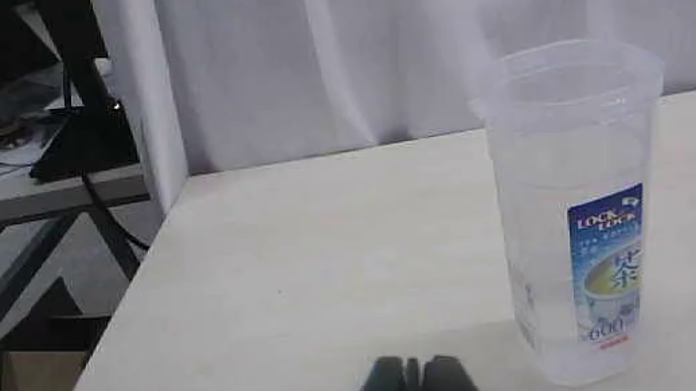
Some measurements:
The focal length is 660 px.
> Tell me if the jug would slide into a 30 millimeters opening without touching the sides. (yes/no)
No
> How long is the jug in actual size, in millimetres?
Roughly 176 millimeters
